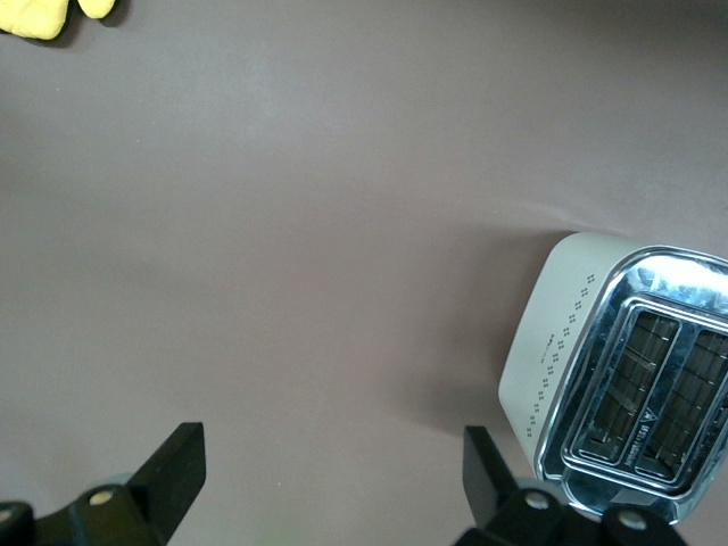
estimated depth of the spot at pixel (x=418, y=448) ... 58.6 centimeters.
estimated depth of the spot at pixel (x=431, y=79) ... 50.9 centimeters.
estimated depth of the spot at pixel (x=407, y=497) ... 59.9 centimeters.
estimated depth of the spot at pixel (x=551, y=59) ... 49.7 centimeters.
